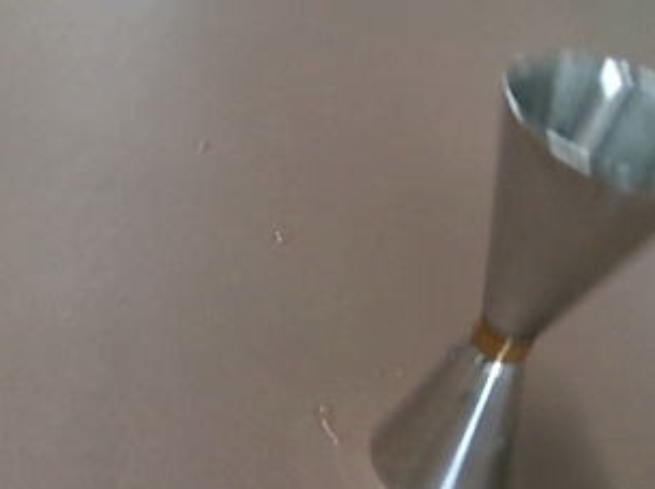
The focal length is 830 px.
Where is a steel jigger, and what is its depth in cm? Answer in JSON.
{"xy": [550, 297], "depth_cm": 17.8}
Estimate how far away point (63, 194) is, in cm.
29.8
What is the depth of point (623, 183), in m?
0.14
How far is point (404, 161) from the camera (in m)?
0.35
